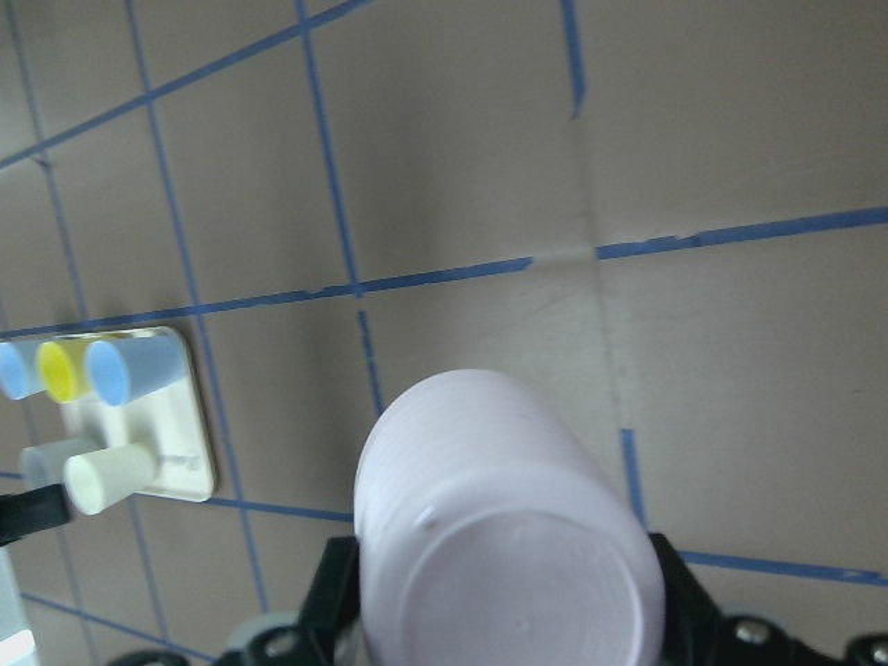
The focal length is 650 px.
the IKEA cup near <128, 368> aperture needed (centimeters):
7
